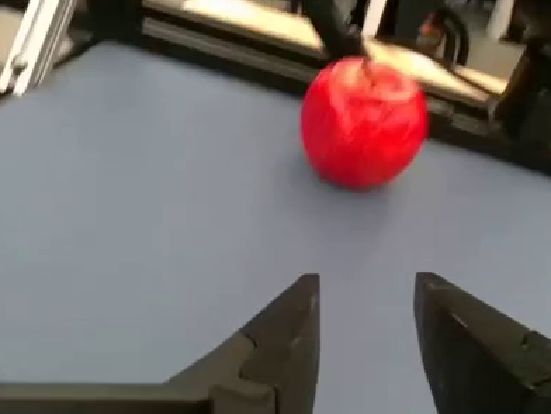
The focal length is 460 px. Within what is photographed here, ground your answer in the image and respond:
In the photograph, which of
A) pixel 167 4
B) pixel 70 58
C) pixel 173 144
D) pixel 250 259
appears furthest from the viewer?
pixel 167 4

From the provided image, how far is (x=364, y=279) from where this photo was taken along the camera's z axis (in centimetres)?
23.9

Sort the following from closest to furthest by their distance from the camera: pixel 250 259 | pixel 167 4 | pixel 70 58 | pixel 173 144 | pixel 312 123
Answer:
pixel 250 259 → pixel 312 123 → pixel 173 144 → pixel 70 58 → pixel 167 4

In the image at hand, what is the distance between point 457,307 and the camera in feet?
0.265

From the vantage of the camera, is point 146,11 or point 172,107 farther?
point 146,11

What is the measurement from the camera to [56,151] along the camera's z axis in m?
0.283

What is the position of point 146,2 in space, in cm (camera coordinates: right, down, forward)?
(-11.2, -18.0, 41.6)

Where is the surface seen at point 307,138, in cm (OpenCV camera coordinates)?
(2.0, -4.2, 28.1)

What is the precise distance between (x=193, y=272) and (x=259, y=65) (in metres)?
0.216

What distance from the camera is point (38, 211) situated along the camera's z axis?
24.5cm

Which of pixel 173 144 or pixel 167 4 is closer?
pixel 173 144

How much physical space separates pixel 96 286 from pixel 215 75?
0.230 m

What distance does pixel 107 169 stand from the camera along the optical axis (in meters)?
0.278

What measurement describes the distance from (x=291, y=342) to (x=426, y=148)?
1.027 ft

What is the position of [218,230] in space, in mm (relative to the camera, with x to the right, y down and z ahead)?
(-30, 13, 252)

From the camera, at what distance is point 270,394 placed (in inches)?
2.18

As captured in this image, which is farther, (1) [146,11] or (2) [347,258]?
(1) [146,11]

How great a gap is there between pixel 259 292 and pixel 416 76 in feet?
0.932

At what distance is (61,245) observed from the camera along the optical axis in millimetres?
230

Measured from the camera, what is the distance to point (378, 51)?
0.471 meters

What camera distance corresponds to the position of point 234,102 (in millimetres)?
360

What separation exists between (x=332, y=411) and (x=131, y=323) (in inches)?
3.67

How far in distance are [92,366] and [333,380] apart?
0.098m
